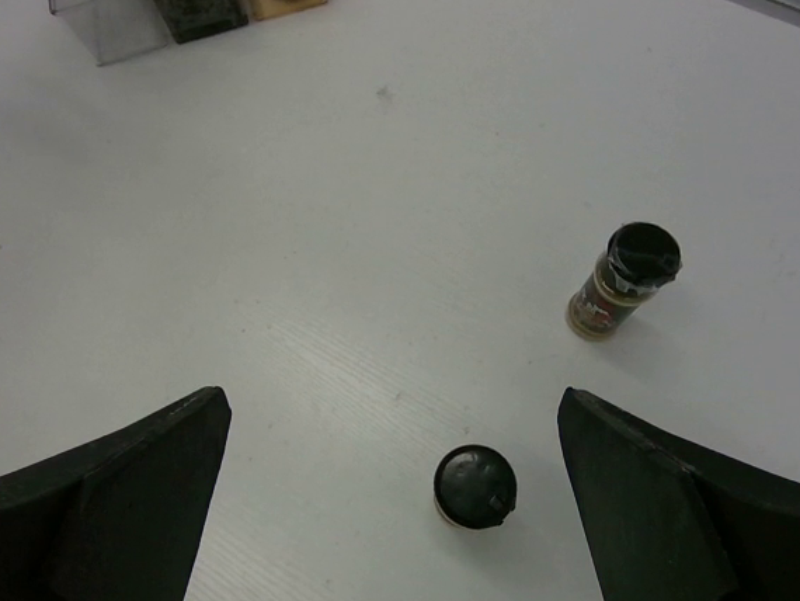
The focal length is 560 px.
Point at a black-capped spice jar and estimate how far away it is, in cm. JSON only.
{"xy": [642, 259], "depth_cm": 30.7}
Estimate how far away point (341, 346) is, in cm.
41.0
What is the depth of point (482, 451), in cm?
27.7
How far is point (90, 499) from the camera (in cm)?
8.3
